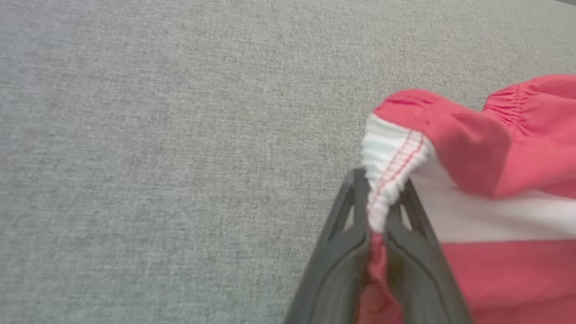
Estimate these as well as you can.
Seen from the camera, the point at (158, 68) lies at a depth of 17.9 cm.
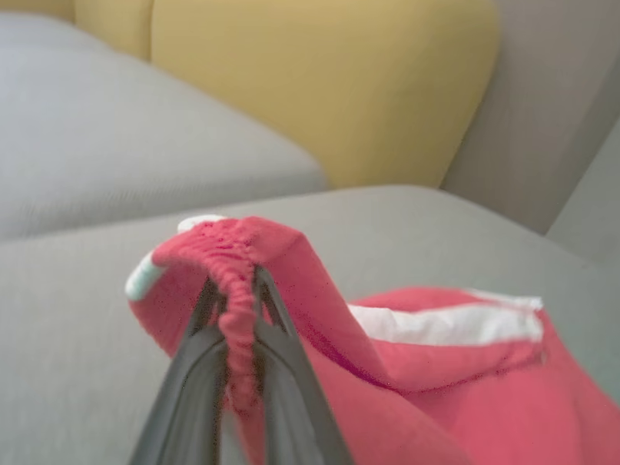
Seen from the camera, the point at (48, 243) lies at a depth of 28.6 cm.
